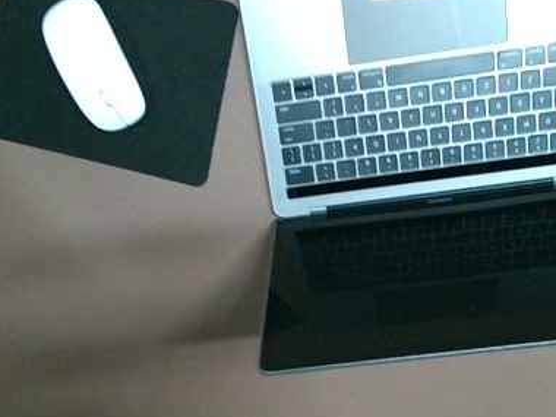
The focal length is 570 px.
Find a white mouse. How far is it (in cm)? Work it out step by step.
Pixel: (89, 59)
Endpoints: (64, 78), (121, 50)
Apparent size = √((121 - 64)² + (78 - 50)²) = 64 px
True size ≈ 5.5 cm
Distance = focal length · true size / apparent size = 570 · 5.5 / 64 = 49.0 cm
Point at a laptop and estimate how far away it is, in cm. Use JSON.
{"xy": [430, 76], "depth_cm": 48.5}
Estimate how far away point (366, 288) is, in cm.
41.7
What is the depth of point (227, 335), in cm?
57.0
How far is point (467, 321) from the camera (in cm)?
36.5
